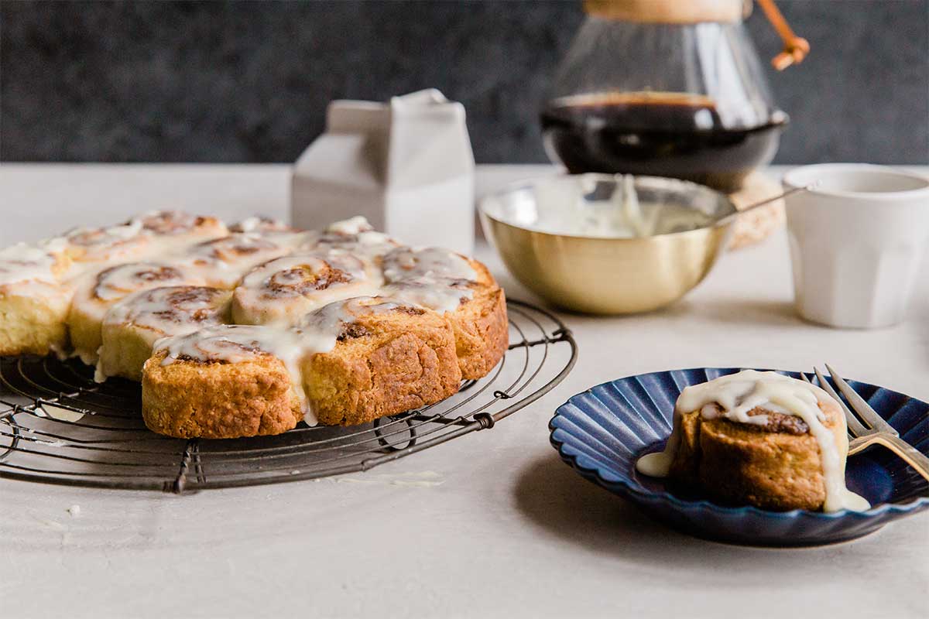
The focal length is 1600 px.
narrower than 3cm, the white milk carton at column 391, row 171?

No.

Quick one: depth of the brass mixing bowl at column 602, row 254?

Around 82.0cm.

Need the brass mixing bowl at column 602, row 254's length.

Around 12.7cm.

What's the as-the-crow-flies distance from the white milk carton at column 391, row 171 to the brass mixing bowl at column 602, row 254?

Around 15.1cm.

